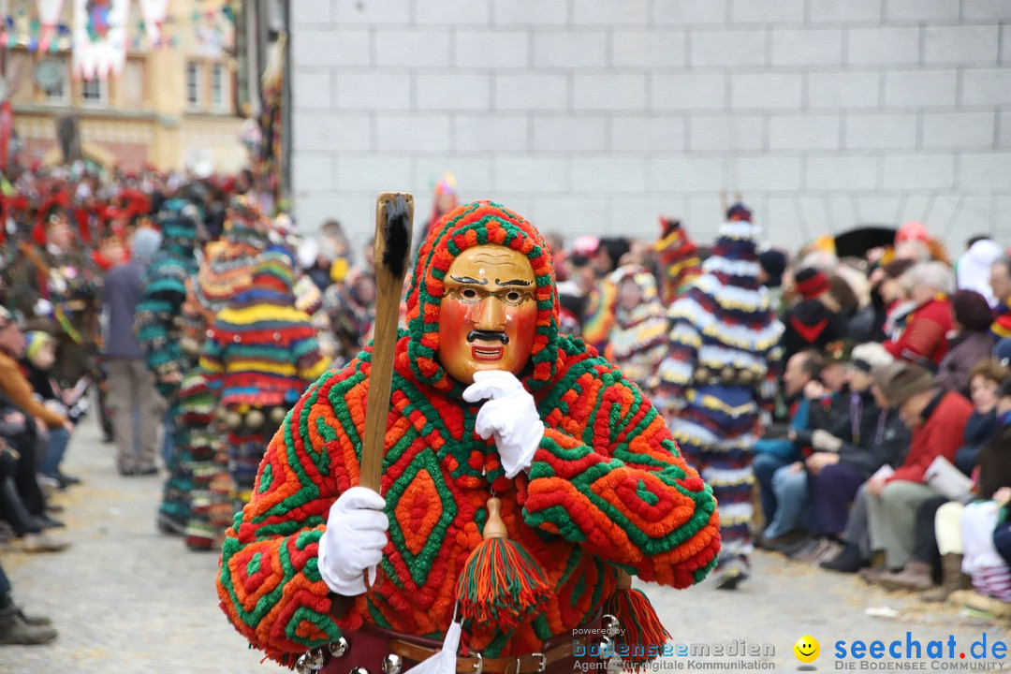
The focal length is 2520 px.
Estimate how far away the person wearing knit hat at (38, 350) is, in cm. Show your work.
Endpoints: (40, 330), (40, 368)
Physical size ≈ 32.2 cm
Apparent size = 368 − 330 = 38 px
Distance from the camera = focal length × physical size ÷ apparent size = 2520 × 32.2 ÷ 38 = 2135.4 cm
